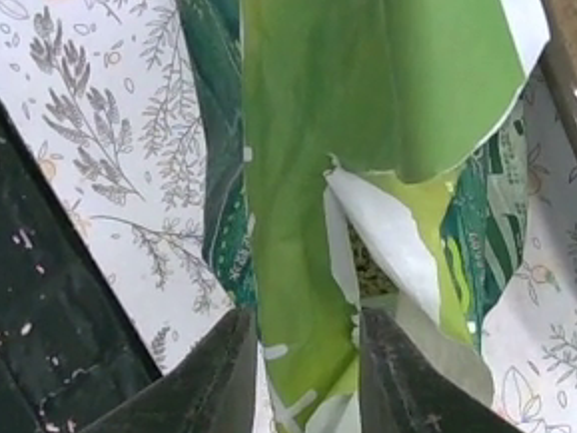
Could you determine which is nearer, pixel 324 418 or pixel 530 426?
pixel 324 418

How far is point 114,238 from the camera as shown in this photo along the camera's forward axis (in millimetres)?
393

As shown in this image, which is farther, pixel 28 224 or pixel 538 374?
pixel 28 224

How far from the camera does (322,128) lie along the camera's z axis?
0.508 feet

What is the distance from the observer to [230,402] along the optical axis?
10.5 centimetres

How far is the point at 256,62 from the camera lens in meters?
0.161

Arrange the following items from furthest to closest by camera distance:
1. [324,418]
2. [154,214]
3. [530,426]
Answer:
[154,214], [530,426], [324,418]

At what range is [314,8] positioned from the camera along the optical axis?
0.493 feet

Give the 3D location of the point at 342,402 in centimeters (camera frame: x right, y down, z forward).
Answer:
(1.3, 4.3, 18.2)

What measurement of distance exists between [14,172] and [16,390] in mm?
111

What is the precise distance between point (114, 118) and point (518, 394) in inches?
9.28

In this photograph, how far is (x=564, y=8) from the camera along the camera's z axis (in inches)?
10.98

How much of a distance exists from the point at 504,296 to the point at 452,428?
28.2 centimetres

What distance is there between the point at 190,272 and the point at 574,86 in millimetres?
197

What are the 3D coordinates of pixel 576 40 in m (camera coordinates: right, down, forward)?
(0.103, -0.063, 0.278)

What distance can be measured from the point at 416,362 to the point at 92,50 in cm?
32.8

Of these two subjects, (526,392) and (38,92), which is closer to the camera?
(526,392)

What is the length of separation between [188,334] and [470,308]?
23.1cm

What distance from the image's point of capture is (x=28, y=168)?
409 millimetres

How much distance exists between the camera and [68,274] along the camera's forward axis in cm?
40.0

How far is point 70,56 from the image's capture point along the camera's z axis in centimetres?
40.3

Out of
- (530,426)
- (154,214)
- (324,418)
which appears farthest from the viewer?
(154,214)

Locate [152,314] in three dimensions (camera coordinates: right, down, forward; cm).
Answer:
(-6.6, 4.8, 38.7)
